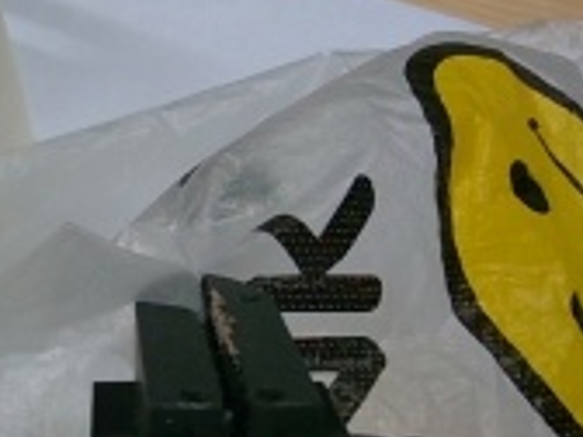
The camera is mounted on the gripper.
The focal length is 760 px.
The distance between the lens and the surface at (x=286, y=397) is eight centimetres.
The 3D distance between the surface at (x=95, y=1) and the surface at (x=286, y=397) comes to thirty-five centimetres.
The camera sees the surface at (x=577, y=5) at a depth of forty-one centimetres.
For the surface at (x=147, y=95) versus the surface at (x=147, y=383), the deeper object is the surface at (x=147, y=95).
